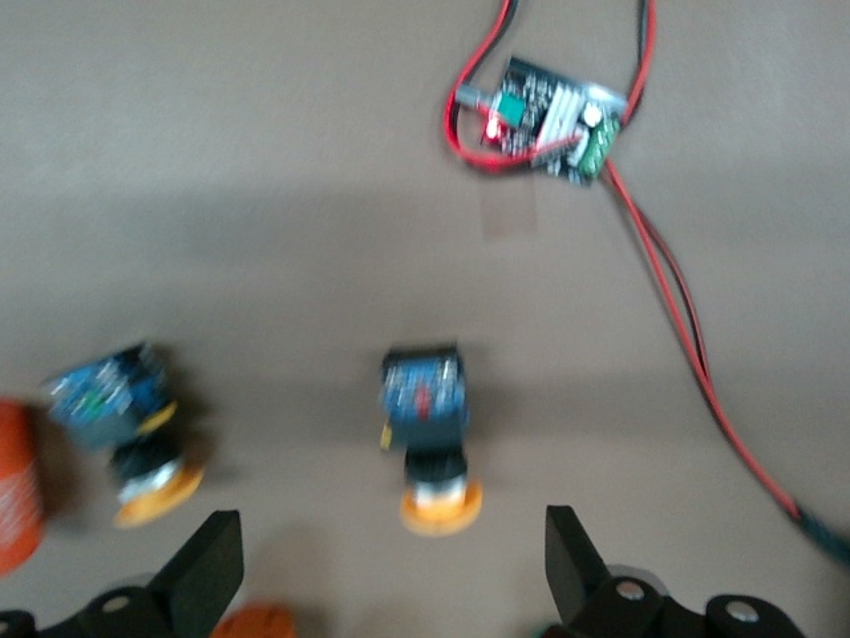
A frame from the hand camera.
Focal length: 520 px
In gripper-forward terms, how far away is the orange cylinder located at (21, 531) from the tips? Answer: 0.091 m.
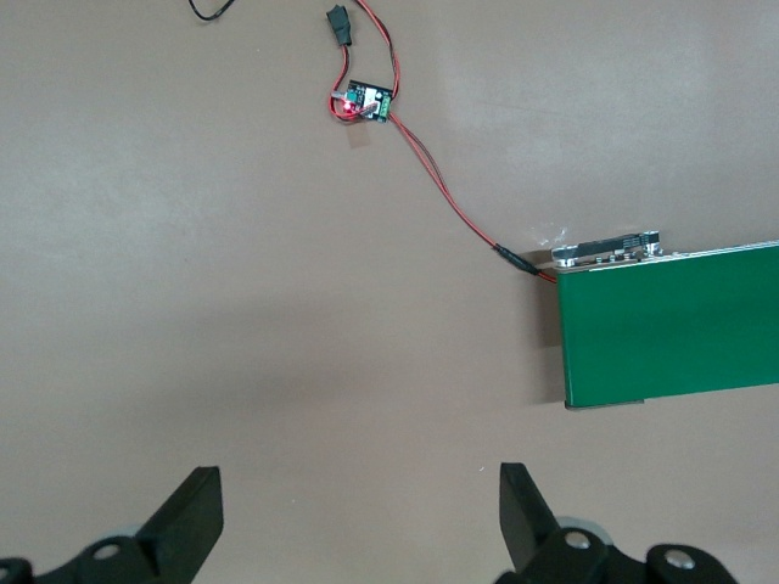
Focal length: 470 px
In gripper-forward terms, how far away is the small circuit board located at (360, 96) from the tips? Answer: 0.371 m.
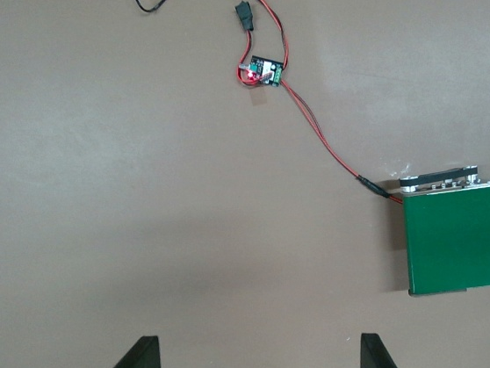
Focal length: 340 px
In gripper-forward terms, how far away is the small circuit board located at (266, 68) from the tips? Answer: 0.366 m.
